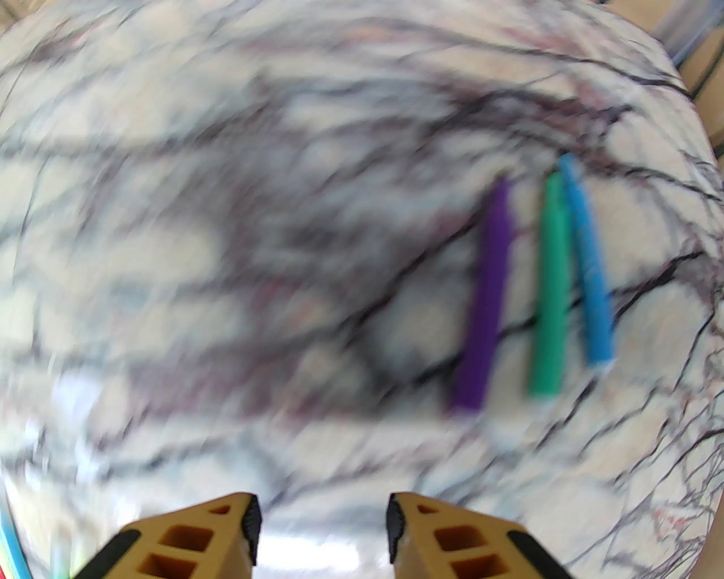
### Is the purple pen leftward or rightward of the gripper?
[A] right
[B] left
A

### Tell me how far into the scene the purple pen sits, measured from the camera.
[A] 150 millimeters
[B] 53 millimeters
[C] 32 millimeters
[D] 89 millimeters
A

